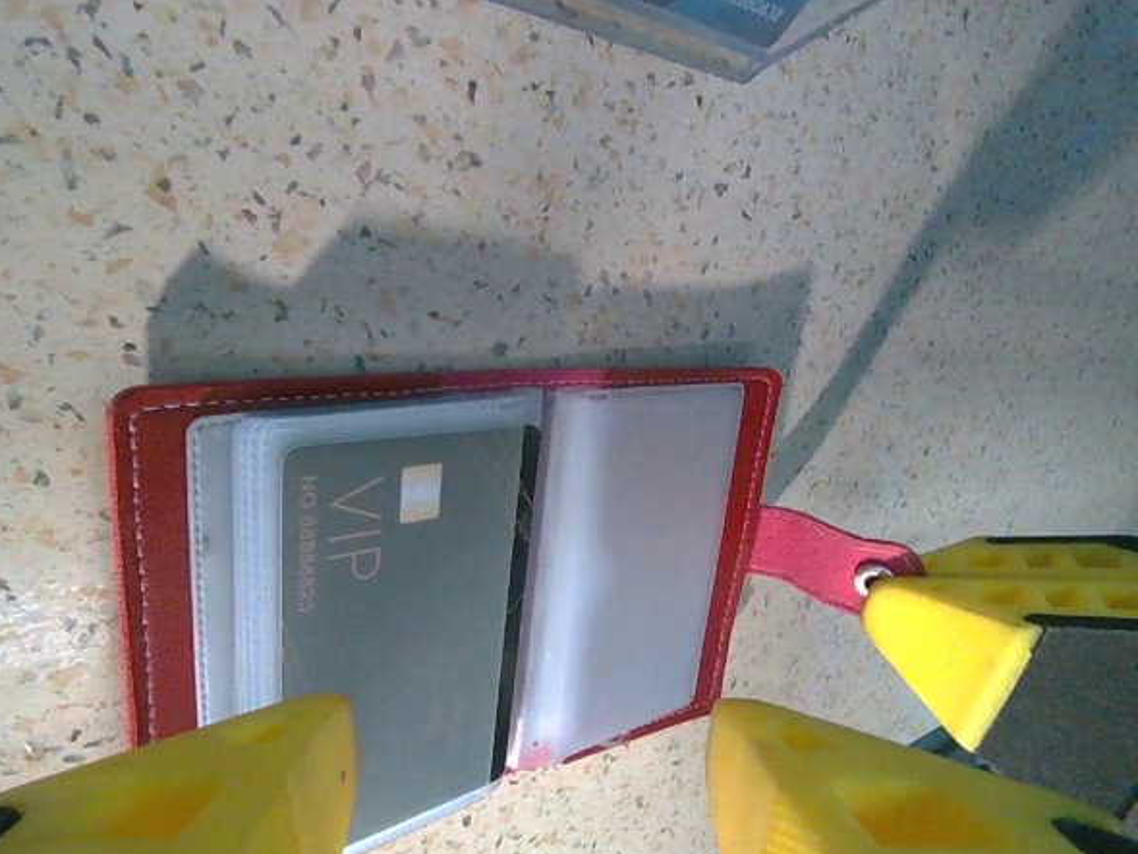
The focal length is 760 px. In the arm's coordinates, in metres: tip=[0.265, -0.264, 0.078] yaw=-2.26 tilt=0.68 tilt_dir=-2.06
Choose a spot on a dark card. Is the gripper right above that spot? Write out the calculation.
Dark card: pixel (408, 617)
Going straight down, the gripper lands at: (342, 572)
Error right in the image ~ 0.012 m
Error up in the image ~ -0.015 m
Image right, in the arm's axes = (cos(yaw), sin(yaw)) = (cos(-2.26), sin(-2.26)) = (-0.636, -0.772)
Image up, in the arm's axes = (-sin(yaw), cos(yaw)) = (0.772, -0.636)
Move = error right * image right + error up * image up = 0.012 * (-0.636, -0.772) + (-0.015) * (0.772, -0.636) = (-0.019, 0.000) m
Target = tip + move = (0.265, -0.264) + (-0.019, 0.000) = (0.246, -0.264) m
Length of the move = sqrt((-0.019)**2 + 0.000**2) = 0.019 m
Lined up (within 0.02 m)? 0.019 < 0.02, so yes
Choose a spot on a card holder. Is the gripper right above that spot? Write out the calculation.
Card holder: pixel (646, 549)
Going straight down, the gripper lands at: (342, 572)
Error right in the image ~ 0.080 m
Error up in the image ~ -0.021 m (measured parallel to the ground, though from here the point appears above the landing spot)
Image right, in the arm's axes = (cos(yaw), sin(yaw)) = (cos(-2.26), sin(-2.26)) = (-0.636, -0.772)
Image up, in the arm's axes = (-sin(yaw), cos(yaw)) = (0.772, -0.636)
Move = error right * image right + error up * image up = 0.080 * (-0.636, -0.772) + (-0.021) * (0.772, -0.636) = (-0.067, -0.048) m
Target = tip + move = (0.265, -0.264) + (-0.067, -0.048) = (0.198, -0.312) m
Length of the move = sqrt((-0.067)**2 + (-0.048)**2) = 0.082 m
Lined up (within 0.02 m)? 0.082 >= 0.02, so no
